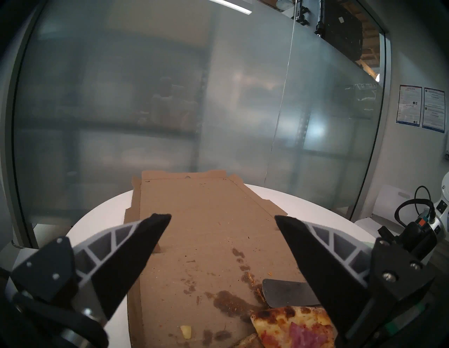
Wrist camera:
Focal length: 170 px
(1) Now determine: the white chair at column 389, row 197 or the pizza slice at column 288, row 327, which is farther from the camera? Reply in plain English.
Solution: Looks like the white chair.
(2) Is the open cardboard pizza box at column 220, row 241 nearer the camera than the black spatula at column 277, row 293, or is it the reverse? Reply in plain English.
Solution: Closer: the black spatula
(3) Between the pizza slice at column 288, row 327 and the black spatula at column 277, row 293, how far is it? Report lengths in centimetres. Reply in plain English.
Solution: Looks like 9.1 cm.
